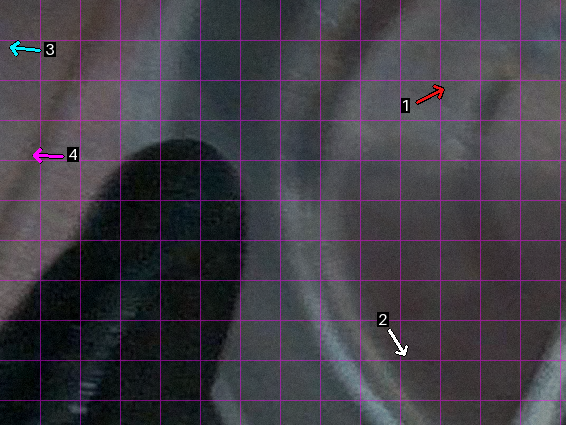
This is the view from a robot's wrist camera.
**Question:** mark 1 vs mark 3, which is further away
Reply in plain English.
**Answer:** Mark 3 is the more distant one.

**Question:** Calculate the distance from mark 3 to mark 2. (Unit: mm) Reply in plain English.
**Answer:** I get 110 millimeters.

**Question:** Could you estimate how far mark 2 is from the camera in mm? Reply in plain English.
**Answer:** About 130 millimeters from the camera.

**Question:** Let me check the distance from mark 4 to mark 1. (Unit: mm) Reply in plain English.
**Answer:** Around 80 millimeters, point to point.

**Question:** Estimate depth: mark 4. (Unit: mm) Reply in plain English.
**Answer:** That's 175 millimeters.

